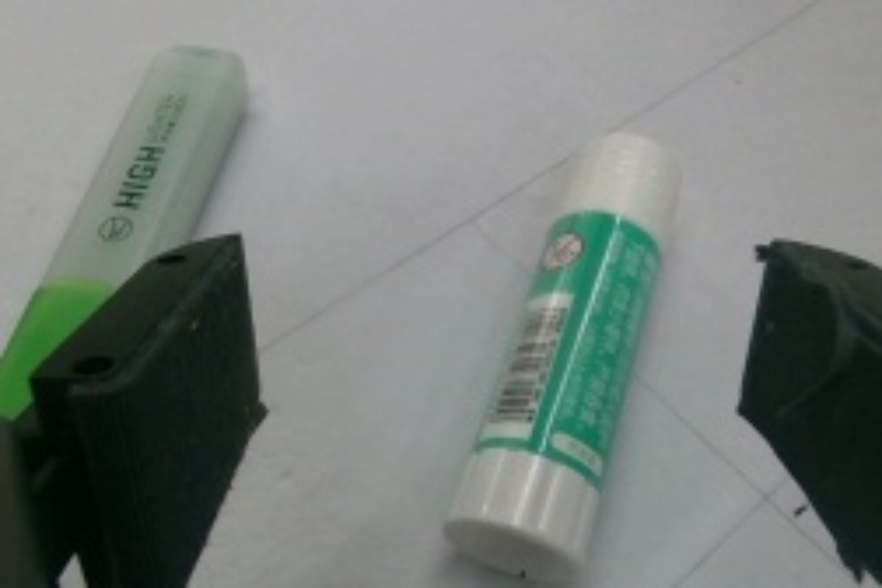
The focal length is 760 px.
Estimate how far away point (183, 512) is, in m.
0.088
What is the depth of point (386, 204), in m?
0.187
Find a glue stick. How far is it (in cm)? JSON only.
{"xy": [572, 358], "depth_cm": 13.8}
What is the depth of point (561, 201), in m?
0.165
